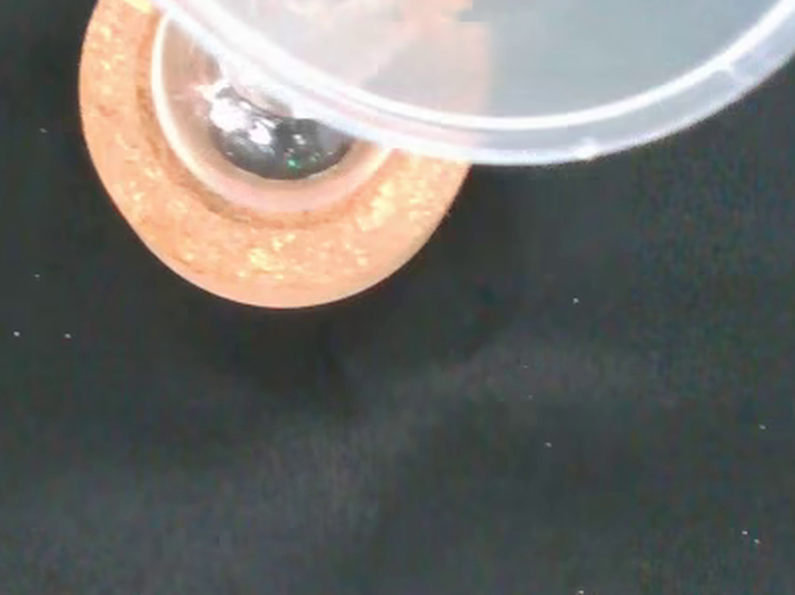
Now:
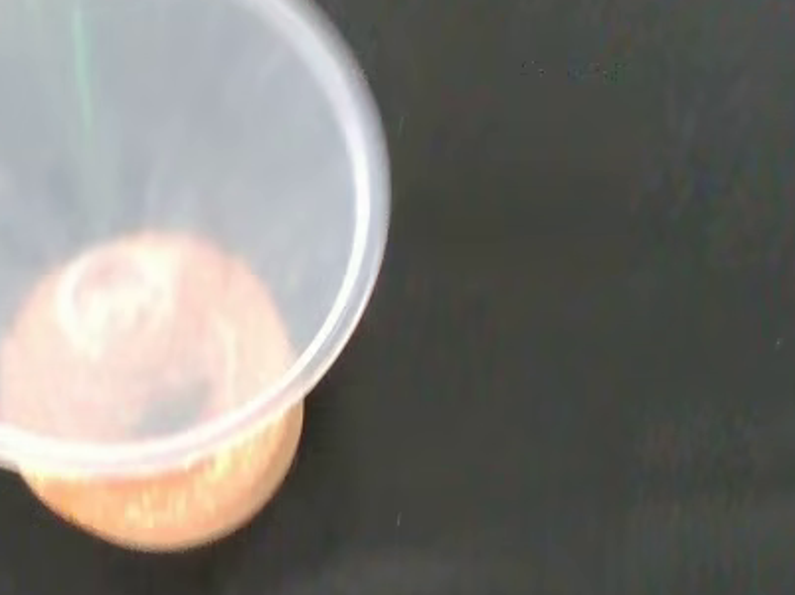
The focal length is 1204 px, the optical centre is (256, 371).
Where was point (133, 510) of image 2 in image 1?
[259, 255]
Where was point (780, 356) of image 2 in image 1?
out of view
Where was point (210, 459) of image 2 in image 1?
[368, 201]
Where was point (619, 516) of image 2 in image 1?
out of view
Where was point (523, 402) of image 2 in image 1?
[755, 166]
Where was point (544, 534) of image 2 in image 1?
[759, 338]
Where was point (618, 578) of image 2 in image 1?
out of view
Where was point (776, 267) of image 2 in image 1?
out of view
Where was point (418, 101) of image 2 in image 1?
out of view
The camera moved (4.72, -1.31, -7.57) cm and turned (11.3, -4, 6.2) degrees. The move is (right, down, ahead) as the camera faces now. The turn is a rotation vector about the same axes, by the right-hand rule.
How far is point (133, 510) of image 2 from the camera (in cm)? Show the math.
Match in image 1: (259, 255)
Lens distortion: small
Without the rotation = (259, 255) rotated by (-11.3, 4, -6.2) degrees = (344, 489)
Shift in x = 344 - 133 = 211 px
Pixels from centre = 344 - 256 = 88 px
Depth = (focal length * move right - pixels from centre * move ahead) / shift = (1204 * 4.72 - 88 * (-7.57)) / 211 = (5682.88 - (-666.16)) / 211 = 6349.04 / 211 = 30.1 cm
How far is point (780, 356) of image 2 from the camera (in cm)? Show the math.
Match in image 1: out of view, so can't triangulate
Depth ~ 32.1 cm
